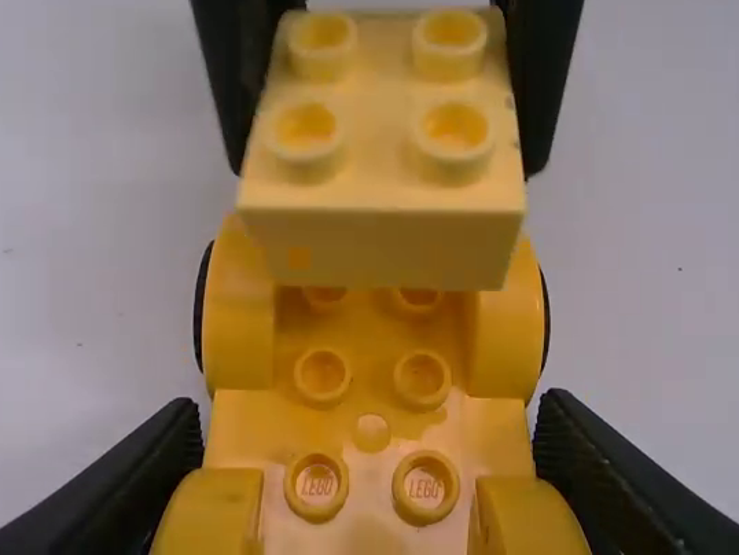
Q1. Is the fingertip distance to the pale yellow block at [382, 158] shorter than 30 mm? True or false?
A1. false

